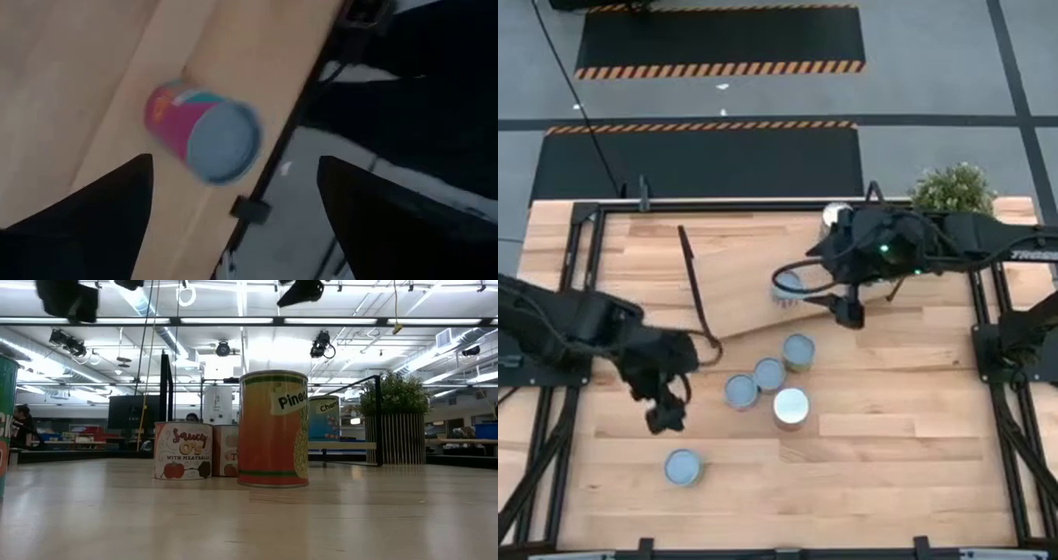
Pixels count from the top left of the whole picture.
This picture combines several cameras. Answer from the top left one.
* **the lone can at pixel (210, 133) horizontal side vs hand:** Left.
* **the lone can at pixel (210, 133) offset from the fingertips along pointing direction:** 4 inches.
